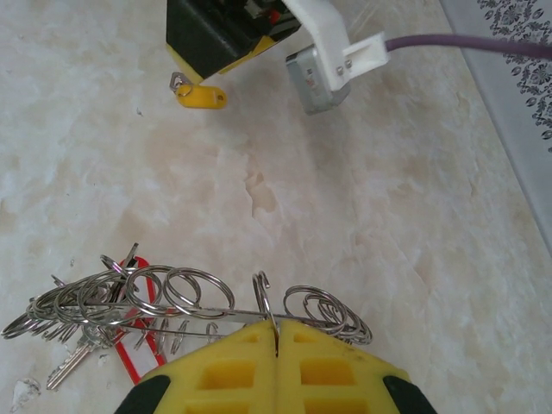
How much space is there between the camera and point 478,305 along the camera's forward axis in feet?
1.240

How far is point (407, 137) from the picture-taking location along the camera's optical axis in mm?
434

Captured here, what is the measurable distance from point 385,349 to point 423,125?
0.301 metres

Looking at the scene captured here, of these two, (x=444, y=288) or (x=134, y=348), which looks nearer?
(x=134, y=348)

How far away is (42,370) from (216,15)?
244 millimetres

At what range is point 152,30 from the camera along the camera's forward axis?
0.330 meters

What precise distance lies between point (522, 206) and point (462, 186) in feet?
0.395

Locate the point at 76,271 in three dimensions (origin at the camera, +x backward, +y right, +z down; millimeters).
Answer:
(-231, -137, 42)

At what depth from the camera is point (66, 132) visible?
261mm

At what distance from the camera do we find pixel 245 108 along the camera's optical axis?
0.343 meters

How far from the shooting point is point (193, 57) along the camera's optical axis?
0.230m

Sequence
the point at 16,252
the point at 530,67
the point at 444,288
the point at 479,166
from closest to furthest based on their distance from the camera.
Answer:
1. the point at 16,252
2. the point at 444,288
3. the point at 479,166
4. the point at 530,67

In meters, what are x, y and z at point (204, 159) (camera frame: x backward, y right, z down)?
(-0.303, -0.064, -0.046)

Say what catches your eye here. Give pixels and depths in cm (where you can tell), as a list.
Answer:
- red tag (143, 349): 23.0 cm
- keyring (198, 312)

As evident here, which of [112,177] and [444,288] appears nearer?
[112,177]

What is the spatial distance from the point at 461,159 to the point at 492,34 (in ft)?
0.921

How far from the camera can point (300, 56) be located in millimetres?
218

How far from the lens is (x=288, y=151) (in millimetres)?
346
